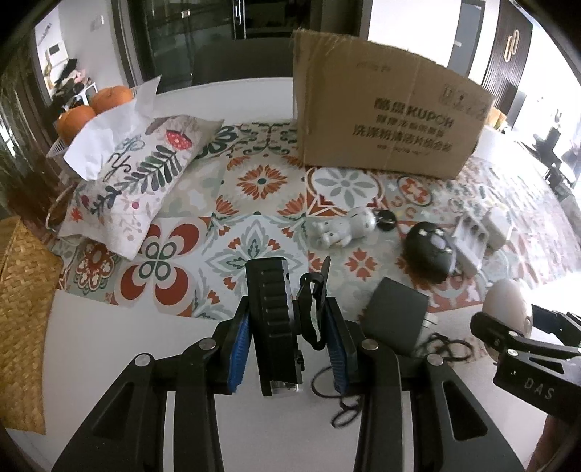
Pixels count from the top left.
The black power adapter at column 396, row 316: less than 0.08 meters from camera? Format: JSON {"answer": false}
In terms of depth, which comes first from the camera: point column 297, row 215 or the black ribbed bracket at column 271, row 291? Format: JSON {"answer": "black ribbed bracket at column 271, row 291"}
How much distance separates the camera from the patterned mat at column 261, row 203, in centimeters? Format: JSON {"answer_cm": 22}
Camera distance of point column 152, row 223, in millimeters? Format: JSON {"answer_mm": 207}
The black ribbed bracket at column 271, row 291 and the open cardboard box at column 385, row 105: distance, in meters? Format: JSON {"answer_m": 0.20}
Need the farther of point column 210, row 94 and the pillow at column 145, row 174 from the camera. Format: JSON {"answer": "point column 210, row 94"}
